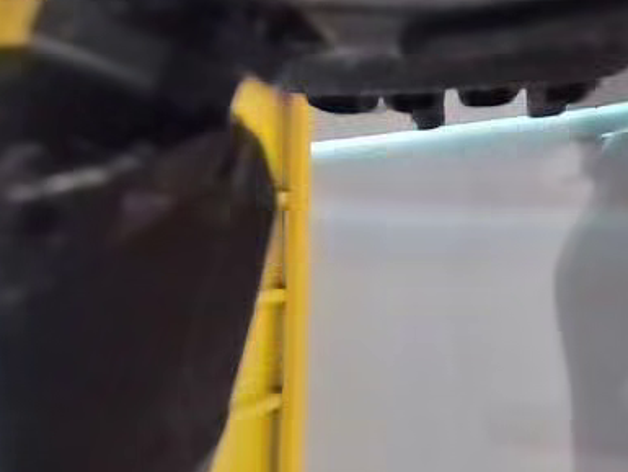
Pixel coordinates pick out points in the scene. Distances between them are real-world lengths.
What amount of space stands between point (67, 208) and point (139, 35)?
21 mm

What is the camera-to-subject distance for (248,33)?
0.058 meters

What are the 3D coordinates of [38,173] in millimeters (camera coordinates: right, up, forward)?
(-25, 6, 51)

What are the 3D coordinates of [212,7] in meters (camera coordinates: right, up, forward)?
(-0.011, 0.025, 0.055)

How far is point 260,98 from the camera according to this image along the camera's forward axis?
17.9 centimetres

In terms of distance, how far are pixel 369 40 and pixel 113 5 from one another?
0.093 ft

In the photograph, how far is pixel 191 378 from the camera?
6.8 cm

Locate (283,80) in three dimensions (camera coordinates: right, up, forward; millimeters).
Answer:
(-4, 21, 68)

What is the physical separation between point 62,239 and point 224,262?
20 mm

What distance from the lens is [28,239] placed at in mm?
52

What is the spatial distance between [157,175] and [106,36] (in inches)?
0.69

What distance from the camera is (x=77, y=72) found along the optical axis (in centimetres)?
5.8

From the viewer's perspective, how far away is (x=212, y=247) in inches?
2.53

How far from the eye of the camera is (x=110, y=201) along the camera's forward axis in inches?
2.09

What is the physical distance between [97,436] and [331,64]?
0.049m

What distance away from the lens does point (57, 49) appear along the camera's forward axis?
0.057 m

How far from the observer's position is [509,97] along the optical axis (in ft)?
0.278
